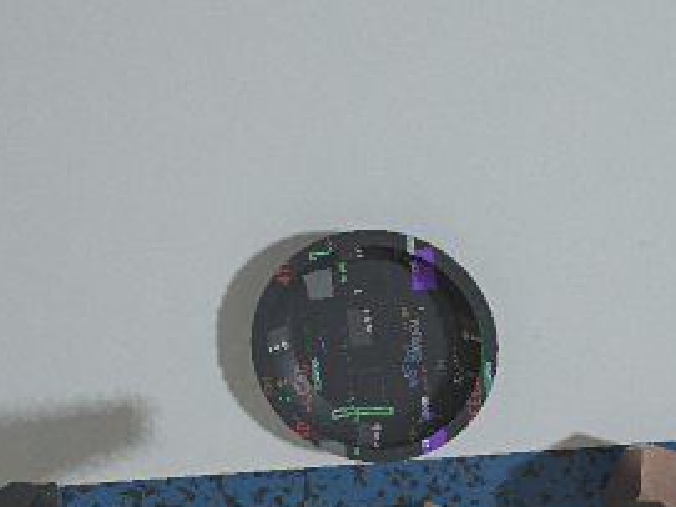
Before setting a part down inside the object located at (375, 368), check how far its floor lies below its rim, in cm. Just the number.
0.9
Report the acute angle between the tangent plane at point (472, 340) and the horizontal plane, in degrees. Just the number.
50
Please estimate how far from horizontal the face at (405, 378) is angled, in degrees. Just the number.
0
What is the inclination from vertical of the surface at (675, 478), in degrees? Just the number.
30
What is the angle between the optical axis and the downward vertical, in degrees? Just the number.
15
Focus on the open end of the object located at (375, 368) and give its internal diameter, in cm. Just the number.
6.8
